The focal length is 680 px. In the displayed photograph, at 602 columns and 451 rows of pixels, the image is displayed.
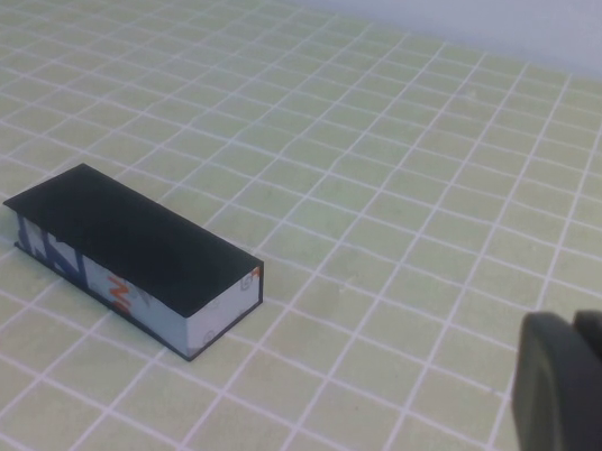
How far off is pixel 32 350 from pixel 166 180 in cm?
18.6

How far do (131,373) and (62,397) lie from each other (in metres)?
0.039

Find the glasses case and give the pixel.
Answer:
(137, 255)

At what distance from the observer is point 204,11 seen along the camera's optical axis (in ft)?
2.686

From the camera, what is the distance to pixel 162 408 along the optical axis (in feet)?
1.246

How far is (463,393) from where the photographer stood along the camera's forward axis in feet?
1.300

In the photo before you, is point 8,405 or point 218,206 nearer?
point 8,405

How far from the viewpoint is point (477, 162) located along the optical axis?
58.8 centimetres

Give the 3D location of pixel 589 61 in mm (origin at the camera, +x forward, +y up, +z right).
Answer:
(717, 172, 301)

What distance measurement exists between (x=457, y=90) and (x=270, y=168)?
0.236m

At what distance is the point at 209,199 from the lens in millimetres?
534

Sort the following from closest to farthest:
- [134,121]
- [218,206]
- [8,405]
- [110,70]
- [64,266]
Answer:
[8,405] < [64,266] < [218,206] < [134,121] < [110,70]

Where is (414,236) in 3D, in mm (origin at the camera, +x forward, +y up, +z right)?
(507, -8, 85)

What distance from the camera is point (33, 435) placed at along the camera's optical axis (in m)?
0.364

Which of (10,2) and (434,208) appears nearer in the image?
(434,208)

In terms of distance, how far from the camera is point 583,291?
468 mm

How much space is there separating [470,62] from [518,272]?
33.5 cm

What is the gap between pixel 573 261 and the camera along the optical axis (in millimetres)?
490
